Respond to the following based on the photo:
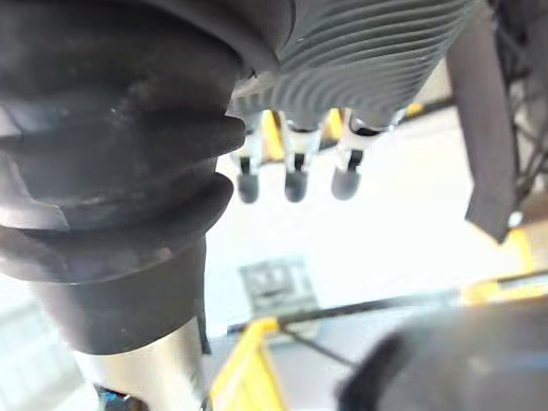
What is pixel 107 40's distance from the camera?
4.0 centimetres

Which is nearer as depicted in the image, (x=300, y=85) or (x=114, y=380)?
(x=114, y=380)

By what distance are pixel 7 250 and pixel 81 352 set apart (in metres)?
0.029

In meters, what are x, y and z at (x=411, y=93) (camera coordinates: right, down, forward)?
(0.041, -0.034, 0.104)

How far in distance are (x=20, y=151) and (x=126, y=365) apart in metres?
0.050

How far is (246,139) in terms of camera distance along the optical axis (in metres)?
0.134

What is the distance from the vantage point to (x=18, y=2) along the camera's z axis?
0.035 metres

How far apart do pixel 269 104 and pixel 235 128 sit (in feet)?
0.144

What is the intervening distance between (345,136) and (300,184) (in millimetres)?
45

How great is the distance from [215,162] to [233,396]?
0.543 meters

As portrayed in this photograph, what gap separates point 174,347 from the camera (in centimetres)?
7.0

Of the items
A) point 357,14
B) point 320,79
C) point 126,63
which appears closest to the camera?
point 126,63

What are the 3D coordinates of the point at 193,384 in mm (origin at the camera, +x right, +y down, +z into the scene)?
(-21, 47, 78)

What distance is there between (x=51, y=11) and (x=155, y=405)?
81 mm

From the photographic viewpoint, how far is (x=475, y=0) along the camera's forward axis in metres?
0.070

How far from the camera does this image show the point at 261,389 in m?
0.580

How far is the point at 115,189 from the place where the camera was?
0.047 m

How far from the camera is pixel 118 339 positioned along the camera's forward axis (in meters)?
0.063

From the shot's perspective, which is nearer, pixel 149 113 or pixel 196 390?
pixel 149 113

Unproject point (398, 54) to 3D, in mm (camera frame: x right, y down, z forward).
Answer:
(30, -36, 82)

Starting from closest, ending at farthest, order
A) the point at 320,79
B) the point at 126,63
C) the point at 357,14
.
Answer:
the point at 126,63 → the point at 357,14 → the point at 320,79

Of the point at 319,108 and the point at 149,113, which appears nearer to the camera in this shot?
the point at 149,113

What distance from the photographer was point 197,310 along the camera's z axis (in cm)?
7.3
